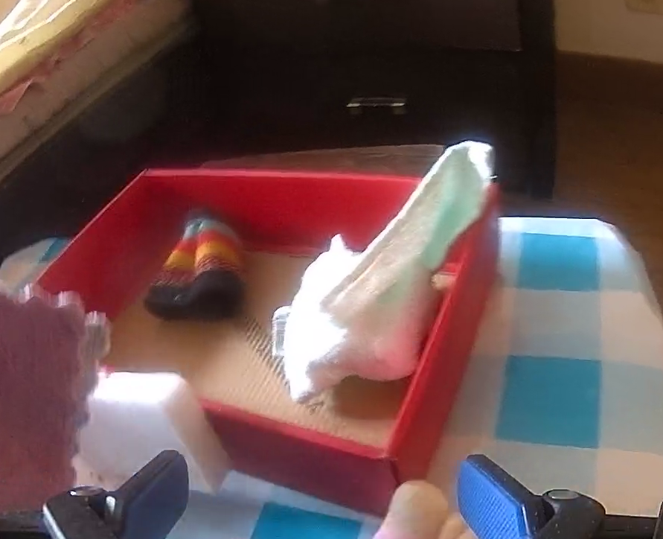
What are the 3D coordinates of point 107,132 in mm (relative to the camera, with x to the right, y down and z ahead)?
(-292, -187, 676)

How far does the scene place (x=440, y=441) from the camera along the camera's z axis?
0.864 ft

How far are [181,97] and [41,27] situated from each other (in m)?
0.278

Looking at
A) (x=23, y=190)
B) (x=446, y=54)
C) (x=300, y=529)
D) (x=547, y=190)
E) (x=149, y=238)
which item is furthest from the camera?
(x=547, y=190)

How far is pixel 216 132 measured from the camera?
0.895m

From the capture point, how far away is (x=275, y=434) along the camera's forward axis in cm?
21.8

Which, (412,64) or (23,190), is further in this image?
(412,64)

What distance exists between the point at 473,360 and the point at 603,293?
0.314 ft

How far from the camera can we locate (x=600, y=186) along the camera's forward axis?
31.84 inches

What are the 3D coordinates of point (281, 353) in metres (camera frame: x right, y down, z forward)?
(-0.029, 0.048, 0.315)

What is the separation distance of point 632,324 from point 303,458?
0.670 ft

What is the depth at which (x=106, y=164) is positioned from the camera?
2.234 feet

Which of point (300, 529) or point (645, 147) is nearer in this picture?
point (300, 529)

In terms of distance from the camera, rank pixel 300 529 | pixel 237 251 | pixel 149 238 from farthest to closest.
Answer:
pixel 149 238, pixel 237 251, pixel 300 529

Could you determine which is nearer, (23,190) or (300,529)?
(300,529)

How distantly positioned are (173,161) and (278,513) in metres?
0.651

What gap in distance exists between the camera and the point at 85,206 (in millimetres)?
653

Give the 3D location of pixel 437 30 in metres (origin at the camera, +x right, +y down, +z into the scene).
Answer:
(0.138, -0.316, 0.674)

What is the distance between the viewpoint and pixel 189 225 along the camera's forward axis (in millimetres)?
385

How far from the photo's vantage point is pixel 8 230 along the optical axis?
0.546 meters

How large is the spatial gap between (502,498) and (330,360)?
0.174 meters

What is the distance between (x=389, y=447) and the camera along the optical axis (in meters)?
0.197

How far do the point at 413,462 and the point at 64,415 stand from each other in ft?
0.464
